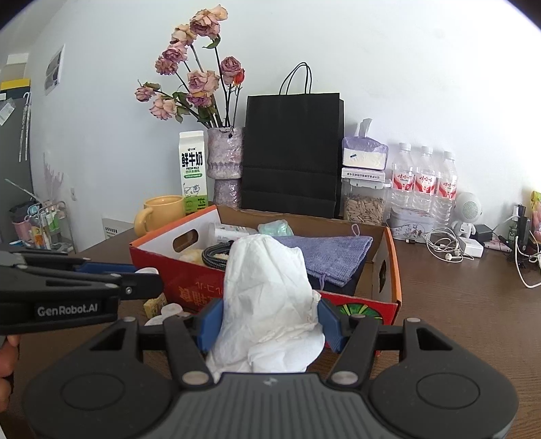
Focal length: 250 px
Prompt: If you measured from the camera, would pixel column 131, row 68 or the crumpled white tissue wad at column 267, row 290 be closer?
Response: The crumpled white tissue wad at column 267, row 290

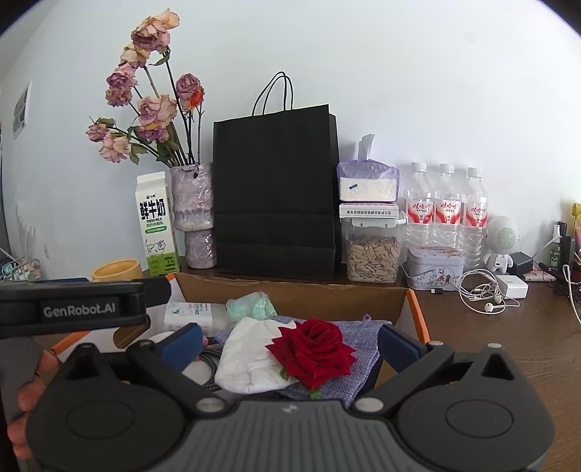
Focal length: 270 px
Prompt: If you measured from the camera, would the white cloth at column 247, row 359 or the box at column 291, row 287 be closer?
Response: The white cloth

